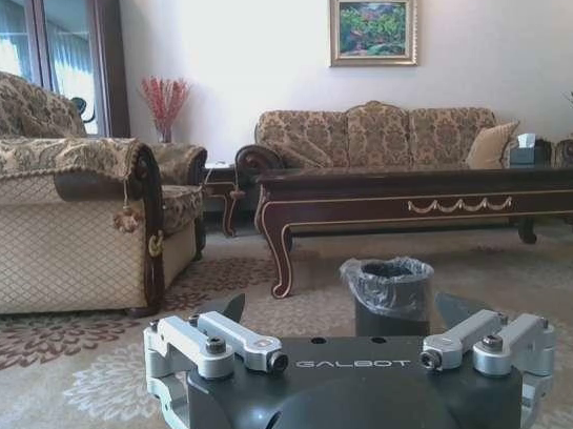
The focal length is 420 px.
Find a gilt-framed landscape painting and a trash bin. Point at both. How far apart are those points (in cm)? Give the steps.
Gilt-framed landscape painting: pixel (373, 22), depth: about 371.2 cm
Trash bin: pixel (390, 289), depth: about 109.2 cm
Gap across the image: about 190.3 cm
Depth gap = 371.2 - 109.2 = 262.0 cm
Total distance = sqrt(gap across the image^2 + depth gap^2) = sqrt(190.3^2 + 262.0^2) = 323.8 cm
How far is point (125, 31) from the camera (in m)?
3.581
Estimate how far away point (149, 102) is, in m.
3.465
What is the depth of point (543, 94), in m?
3.900
